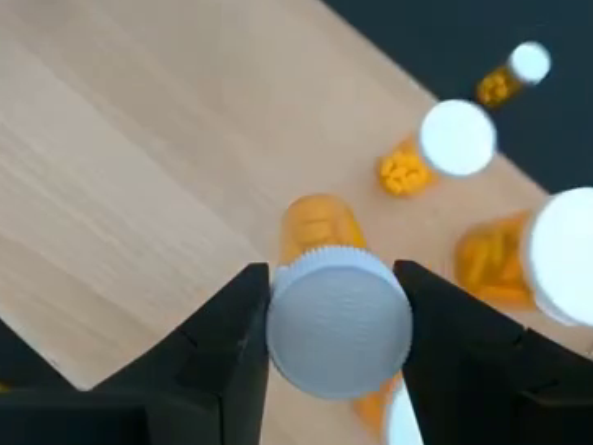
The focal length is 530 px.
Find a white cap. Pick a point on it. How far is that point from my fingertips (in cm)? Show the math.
Where the fingertips would meet: at (328, 282), depth: about 10.9 cm
White cap: at (338, 308), depth: about 9.2 cm
Ahead = object depth - fingertip depth = 9.2 - 10.9 = -1.7 cm
Right of the fingertips: about 0.0 cm
Down from the fingertips: about 0.2 cm
Total distance = sqrt(ahead^2 + right^2 + down^2) = sqrt((-1.7)^2 + 0.0^2 + 0.2^2) = 1.7 cm
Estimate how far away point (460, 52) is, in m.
0.415
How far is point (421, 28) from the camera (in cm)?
41.5
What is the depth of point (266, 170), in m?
0.231
